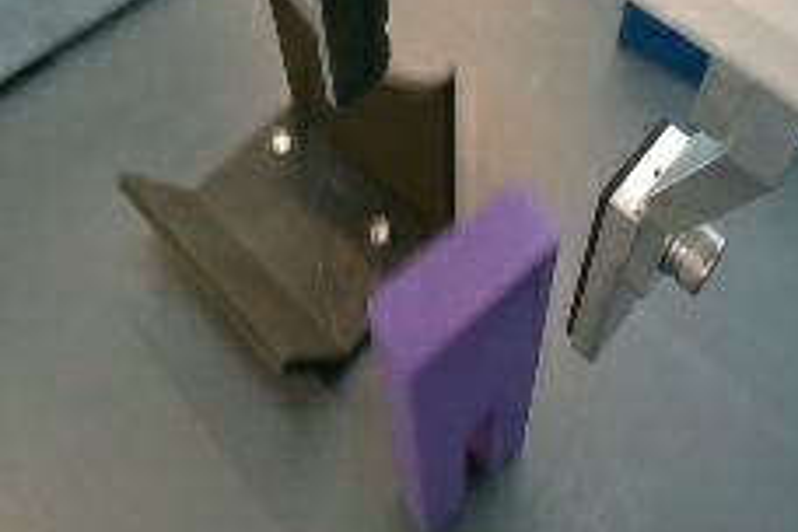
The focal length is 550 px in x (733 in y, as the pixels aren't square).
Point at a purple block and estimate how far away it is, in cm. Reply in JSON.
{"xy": [460, 330], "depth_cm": 13.8}
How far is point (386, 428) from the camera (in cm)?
23.3
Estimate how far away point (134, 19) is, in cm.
37.3
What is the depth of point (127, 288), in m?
0.270
